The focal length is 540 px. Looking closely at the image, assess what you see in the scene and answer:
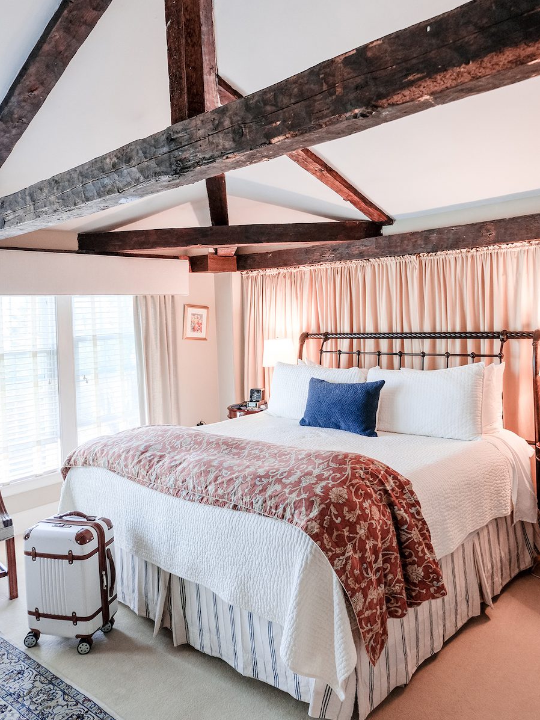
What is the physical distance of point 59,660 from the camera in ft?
8.25

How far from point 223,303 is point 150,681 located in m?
3.67

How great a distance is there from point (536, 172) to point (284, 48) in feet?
5.34

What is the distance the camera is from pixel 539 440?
3.28 m

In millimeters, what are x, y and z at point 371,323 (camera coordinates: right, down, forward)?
(811, -292, 4312)

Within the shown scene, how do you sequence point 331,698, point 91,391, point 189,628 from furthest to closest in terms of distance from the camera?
point 91,391
point 189,628
point 331,698

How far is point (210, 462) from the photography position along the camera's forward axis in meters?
2.55

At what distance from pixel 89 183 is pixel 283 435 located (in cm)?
187

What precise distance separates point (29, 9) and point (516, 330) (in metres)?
3.18

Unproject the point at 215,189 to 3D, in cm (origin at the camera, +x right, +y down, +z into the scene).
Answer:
(-38, -119, 378)

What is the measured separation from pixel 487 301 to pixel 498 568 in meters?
1.70

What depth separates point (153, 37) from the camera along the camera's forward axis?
251 centimetres

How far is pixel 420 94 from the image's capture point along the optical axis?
1.39 meters

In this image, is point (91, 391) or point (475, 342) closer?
point (475, 342)

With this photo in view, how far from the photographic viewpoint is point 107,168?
2250mm

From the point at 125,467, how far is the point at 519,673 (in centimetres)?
205

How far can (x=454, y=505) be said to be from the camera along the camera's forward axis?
2.57m

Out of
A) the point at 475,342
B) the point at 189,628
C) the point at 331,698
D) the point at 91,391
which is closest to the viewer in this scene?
the point at 331,698

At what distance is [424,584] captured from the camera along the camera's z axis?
85.8 inches

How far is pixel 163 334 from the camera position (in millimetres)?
5043

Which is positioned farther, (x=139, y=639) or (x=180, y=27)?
(x=139, y=639)

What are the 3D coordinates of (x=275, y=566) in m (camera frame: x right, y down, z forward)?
(0.02, 0.81, 2.11)

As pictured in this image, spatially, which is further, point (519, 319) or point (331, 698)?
point (519, 319)
